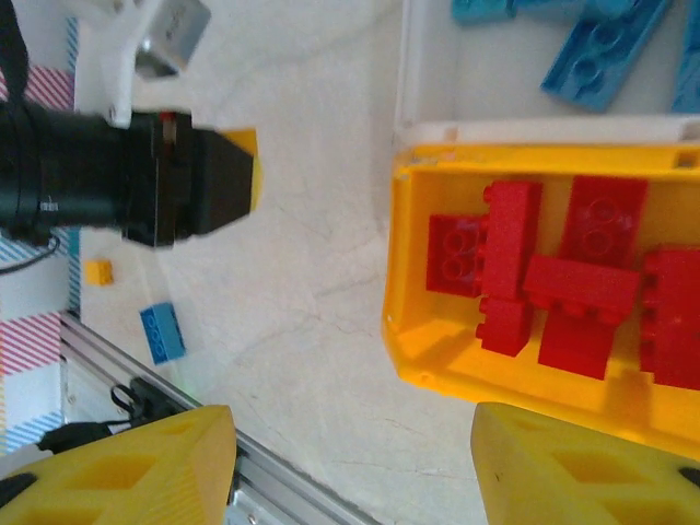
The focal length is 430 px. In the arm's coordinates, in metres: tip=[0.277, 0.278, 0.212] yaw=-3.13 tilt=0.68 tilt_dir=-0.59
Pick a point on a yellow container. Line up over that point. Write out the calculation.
Yellow container: at (435, 352)
Where the gripper would land: (521, 305)
Gap right in the picture: about -0.040 m
Gap up in the picture: about -0.028 m
Picture right, in the arm's axes = (cos(yaw), sin(yaw)) = (cos(-3.13), sin(-3.13)) = (-1.000, -0.012)
Picture up, in the arm's axes = (-sin(yaw), cos(yaw)) = (0.012, -1.000)
Move = gap right * picture right + gap up * picture up = -0.040 * (-1.000, -0.012) + (-0.028) * (0.012, -1.000) = (0.040, 0.028) m
Target = tip + move = (0.277, 0.278) + (0.040, 0.028) = (0.317, 0.306) m
Length of the move = sqrt(0.040^2 + 0.028^2) = 0.049 m
Lined up before moving (within 0.02 m)? 0.049 >= 0.02, so no
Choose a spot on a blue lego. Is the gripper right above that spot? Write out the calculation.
Blue lego: at (588, 71)
Where the gripper would land: (521, 305)
Gap right in the picture: about 0.027 m
Gap up in the picture: about 0.118 m
Picture right, in the arm's axes = (cos(yaw), sin(yaw)) = (cos(-3.13), sin(-3.13)) = (-1.000, -0.012)
Picture up, in the arm's axes = (-sin(yaw), cos(yaw)) = (0.012, -1.000)
Move = gap right * picture right + gap up * picture up = 0.027 * (-1.000, -0.012) + 0.118 * (0.012, -1.000) = (-0.026, -0.118) m
Target = tip + move = (0.277, 0.278) + (-0.026, -0.118) = (0.251, 0.160) m
Length of the move = sqrt((-0.026)^2 + (-0.118)^2) = 0.121 m
Lined up (within 0.02 m)? 0.121 >= 0.02, so no
